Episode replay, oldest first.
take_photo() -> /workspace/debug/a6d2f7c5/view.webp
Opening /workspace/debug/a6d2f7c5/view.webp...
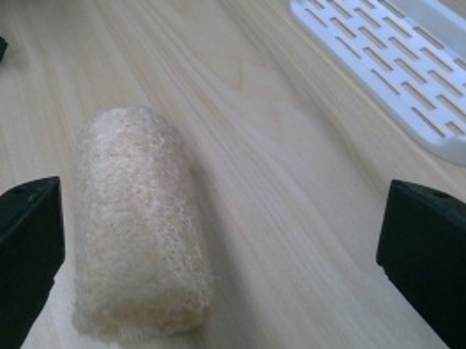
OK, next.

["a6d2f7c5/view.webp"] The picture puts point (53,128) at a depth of 8.0 in.
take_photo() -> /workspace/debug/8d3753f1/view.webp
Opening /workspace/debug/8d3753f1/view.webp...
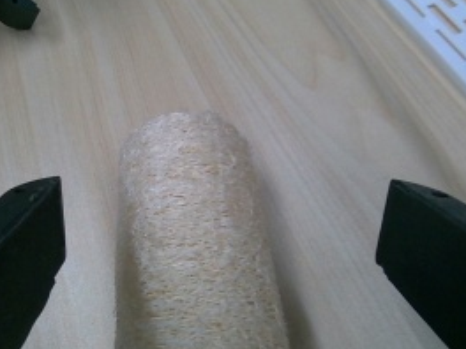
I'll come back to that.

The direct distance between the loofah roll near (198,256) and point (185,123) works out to 1.7 in.
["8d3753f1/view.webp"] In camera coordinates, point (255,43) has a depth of 7.8 in.
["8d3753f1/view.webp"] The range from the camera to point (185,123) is 4.7 in.
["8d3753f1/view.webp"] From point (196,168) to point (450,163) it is 4.5 in.
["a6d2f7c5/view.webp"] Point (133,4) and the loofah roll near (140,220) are 7.6 in apart.
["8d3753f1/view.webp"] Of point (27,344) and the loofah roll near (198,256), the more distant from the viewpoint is point (27,344).
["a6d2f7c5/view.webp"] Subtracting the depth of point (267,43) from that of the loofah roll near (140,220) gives -4.5 in.
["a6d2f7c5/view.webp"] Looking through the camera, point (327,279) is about 6.5 in away.
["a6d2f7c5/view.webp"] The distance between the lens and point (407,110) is 8.2 in.
